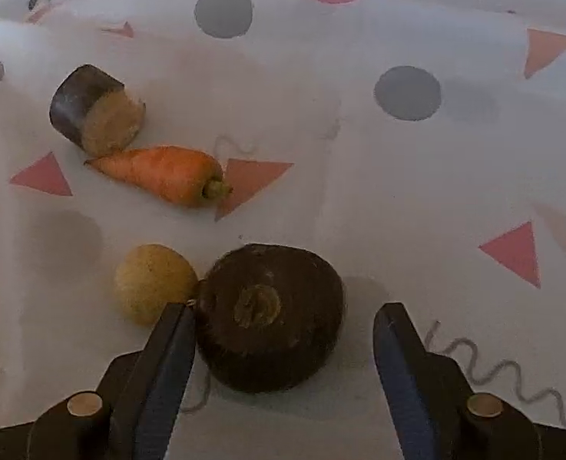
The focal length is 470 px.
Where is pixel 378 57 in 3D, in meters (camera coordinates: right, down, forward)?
(0.045, -0.080, 0.209)

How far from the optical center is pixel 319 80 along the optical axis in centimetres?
20.4

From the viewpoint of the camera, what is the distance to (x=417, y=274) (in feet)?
0.50

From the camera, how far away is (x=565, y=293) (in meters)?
0.14

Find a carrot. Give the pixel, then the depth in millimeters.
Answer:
(163,174), 157 millimeters

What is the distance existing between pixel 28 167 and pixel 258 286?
0.12 m

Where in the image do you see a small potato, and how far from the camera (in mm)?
[153, 283], 132 mm

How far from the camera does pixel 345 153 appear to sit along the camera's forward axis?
0.598 ft

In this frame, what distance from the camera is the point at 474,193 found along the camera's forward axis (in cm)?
17.1

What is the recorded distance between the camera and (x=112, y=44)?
0.21 metres

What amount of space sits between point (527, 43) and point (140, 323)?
20.6 centimetres

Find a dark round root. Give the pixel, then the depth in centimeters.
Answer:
(269,316), 12.2 centimeters

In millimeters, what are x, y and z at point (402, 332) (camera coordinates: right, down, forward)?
(27, 23, 102)

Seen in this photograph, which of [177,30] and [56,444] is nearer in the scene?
[56,444]

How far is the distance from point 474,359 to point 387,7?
0.16 m

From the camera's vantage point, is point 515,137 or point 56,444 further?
point 515,137

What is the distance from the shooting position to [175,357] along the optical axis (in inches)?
3.97

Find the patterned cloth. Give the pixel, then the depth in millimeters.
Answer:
[563, 190], 170 millimeters

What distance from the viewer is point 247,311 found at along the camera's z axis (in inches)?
4.85

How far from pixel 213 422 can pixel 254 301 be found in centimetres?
3.8
